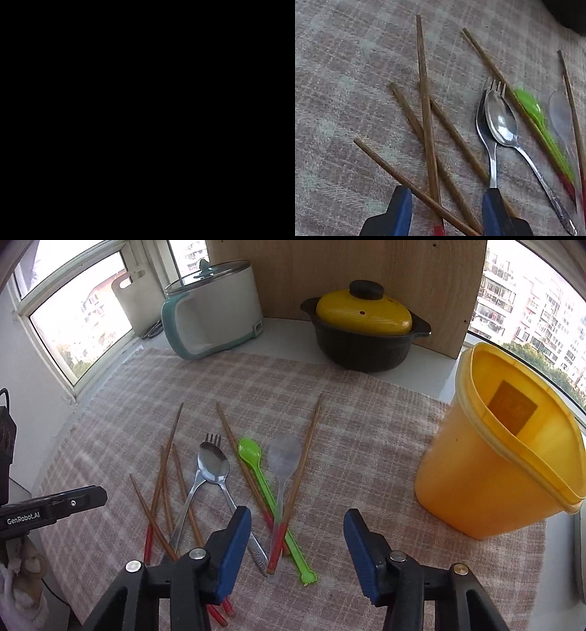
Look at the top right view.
> Estimate the camera's range to pixel (555, 172).
about 252 millimetres
> What's the camera depth reading for the wooden chopsticks at (427, 129)?
about 209 millimetres
> how far away is the fork at (491, 151) from the camera in this shot
about 226 millimetres
> Estimate depth: pixel (457, 169).
about 212 millimetres
> Any idea how far the wooden chopsticks at (427, 129) is from the fork at (491, 151)?
about 58 millimetres
